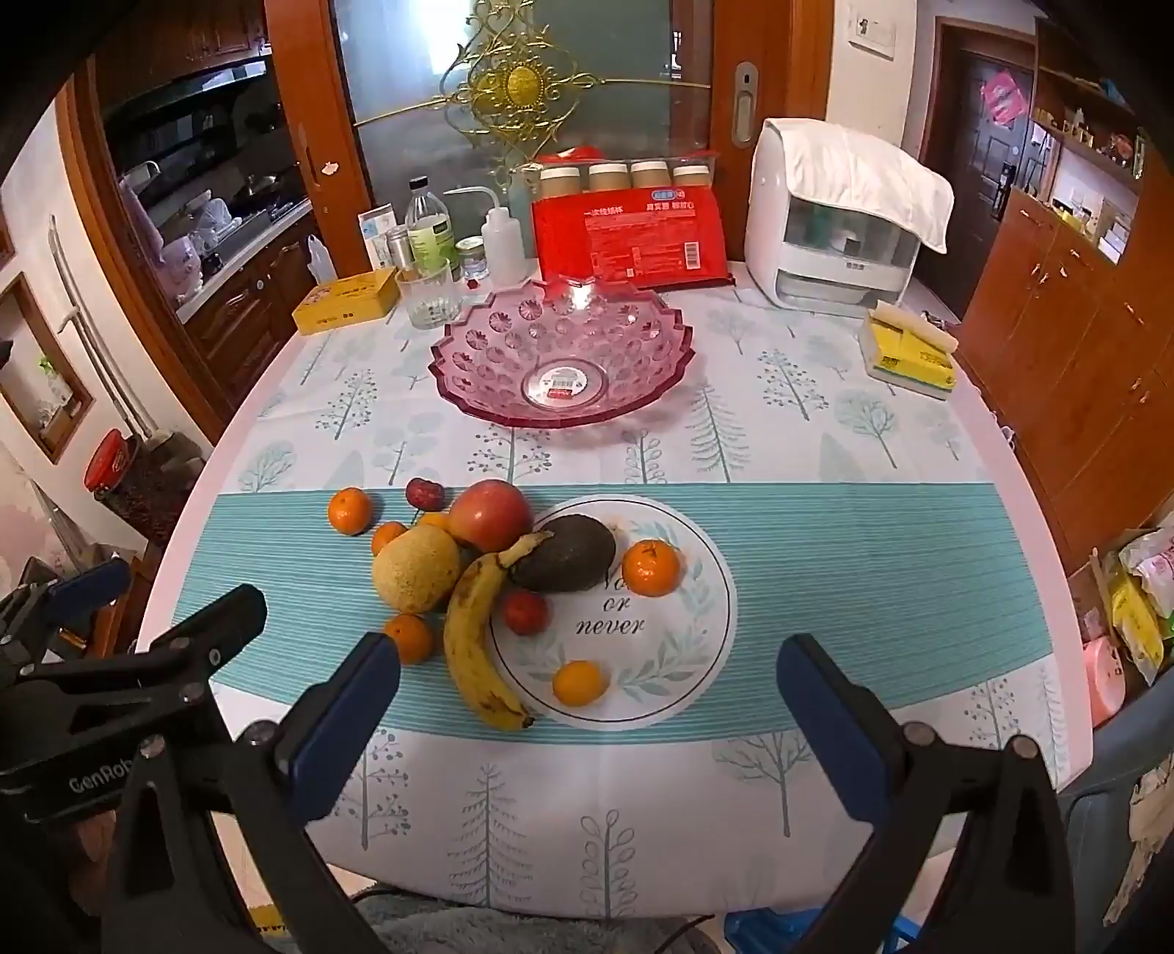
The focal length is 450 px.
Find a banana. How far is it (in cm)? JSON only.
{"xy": [478, 630], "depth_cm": 31.3}
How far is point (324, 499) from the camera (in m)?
0.424
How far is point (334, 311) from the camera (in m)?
0.610
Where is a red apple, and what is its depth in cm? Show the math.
Location: (489, 514)
Edge pixels: (456, 540), (522, 493)
Size in the image = sqrt((522 - 456)^2 + (540 - 493)^2) = 81 px
Physical size ≈ 6.4 cm
Distance from the camera = focal length * physical size / size in the image = 450 * 6.4 / 81 = 35.6 cm
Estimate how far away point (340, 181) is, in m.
0.560
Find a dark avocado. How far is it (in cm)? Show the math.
Location: (565, 561)
Edge pixels: (522, 557), (615, 550)
Size in the image = sqrt((615 - 522)^2 + (557 - 550)^2) = 93 px
Physical size ≈ 6.9 cm
Distance from the camera = focal length * physical size / size in the image = 450 * 6.9 / 93 = 33.4 cm
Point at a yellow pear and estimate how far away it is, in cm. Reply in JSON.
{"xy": [414, 569], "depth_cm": 30.8}
